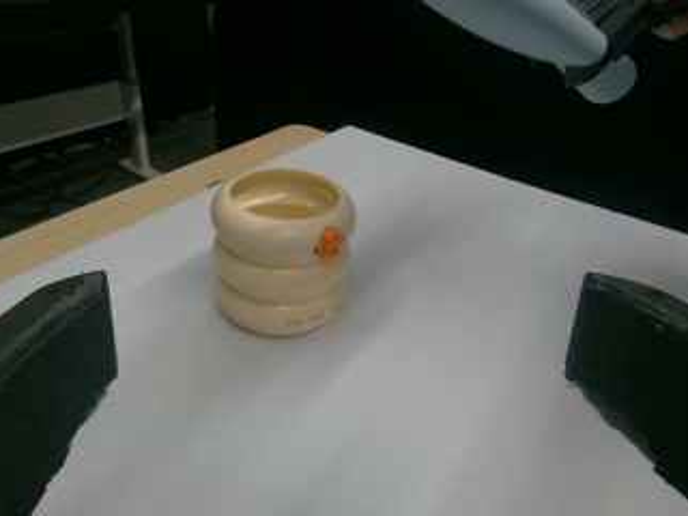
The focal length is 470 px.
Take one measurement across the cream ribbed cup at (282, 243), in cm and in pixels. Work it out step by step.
Physical size ≈ 12.5 cm
Endpoints: (282, 170), (282, 334)
Apparent size = 334 - 170 = 164 px
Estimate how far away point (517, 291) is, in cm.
41.8
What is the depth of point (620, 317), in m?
0.077
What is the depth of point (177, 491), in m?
0.251
